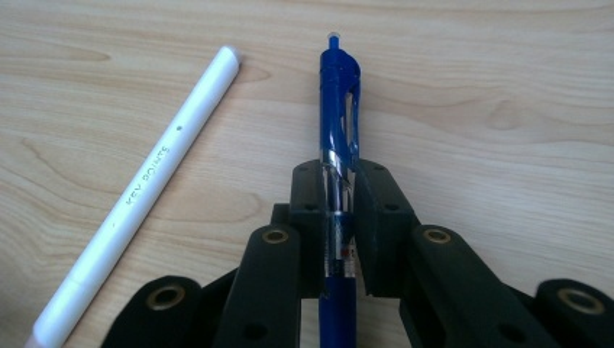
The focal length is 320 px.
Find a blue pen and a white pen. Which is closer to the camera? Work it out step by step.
Blue pen: pixel (338, 115), depth: about 10.5 cm
White pen: pixel (141, 192), depth: about 13.1 cm
Depths: 10.5 < 13.1
Closer to the camera: blue pen
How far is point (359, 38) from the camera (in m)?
0.15
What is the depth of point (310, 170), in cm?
9.8
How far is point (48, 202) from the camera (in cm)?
15.0
